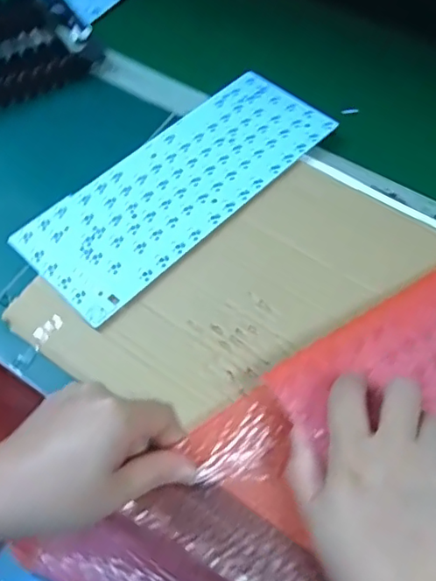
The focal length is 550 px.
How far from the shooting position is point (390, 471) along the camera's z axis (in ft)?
1.016

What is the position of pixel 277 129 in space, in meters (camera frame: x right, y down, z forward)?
(0.058, -0.161, 0.543)

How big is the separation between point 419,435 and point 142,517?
17.6cm

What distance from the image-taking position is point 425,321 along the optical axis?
1.389 feet

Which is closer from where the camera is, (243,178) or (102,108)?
(243,178)

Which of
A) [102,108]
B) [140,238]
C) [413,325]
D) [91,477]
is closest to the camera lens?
[91,477]

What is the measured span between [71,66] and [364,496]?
499 millimetres

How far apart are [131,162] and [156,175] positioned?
0.098 feet

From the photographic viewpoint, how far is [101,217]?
1.599ft

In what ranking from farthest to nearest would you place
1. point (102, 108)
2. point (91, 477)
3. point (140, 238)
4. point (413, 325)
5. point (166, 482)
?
point (102, 108)
point (140, 238)
point (413, 325)
point (166, 482)
point (91, 477)

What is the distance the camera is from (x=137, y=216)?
487 mm

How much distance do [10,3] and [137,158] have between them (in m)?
0.272

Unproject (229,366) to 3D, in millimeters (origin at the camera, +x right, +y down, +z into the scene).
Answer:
(9, 57, 429)

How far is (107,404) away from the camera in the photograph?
341 millimetres

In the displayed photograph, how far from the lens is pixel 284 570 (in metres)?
0.355

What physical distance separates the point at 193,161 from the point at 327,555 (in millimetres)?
347

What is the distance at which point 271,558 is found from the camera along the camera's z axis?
35.7 centimetres

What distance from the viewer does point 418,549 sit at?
29.6 cm

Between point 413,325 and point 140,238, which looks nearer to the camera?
point 413,325

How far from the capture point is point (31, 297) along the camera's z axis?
450 millimetres

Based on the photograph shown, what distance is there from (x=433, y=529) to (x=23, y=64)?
54.4 cm

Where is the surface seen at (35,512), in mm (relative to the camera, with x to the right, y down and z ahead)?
(-104, 126, 321)

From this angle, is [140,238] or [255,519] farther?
[140,238]
